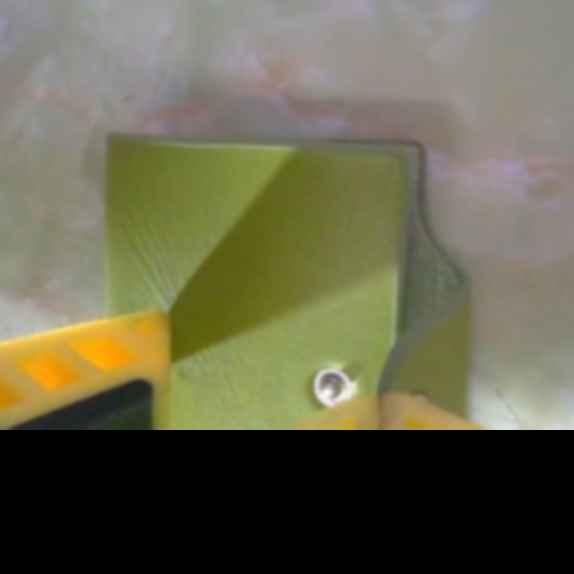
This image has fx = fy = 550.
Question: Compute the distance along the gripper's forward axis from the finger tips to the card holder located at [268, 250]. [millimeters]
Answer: 33

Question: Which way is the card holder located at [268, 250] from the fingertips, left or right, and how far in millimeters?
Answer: left: 23

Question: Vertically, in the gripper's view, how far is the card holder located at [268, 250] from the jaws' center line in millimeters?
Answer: up: 15

